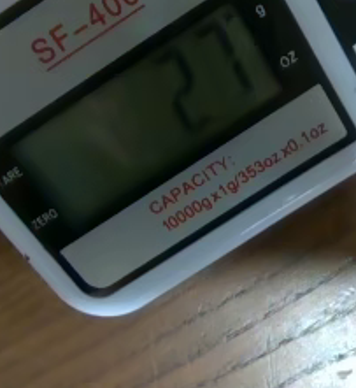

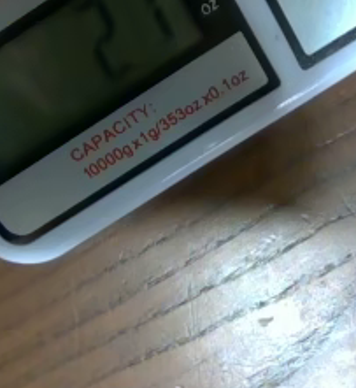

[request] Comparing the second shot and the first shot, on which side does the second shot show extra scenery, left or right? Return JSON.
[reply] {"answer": "right"}
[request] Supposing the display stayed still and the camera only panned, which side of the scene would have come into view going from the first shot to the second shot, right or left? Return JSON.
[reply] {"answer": "right"}
